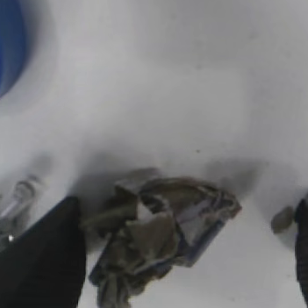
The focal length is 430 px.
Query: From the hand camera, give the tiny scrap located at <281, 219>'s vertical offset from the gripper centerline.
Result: down: 3 mm
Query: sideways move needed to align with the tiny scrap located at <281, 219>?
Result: right: 26 mm
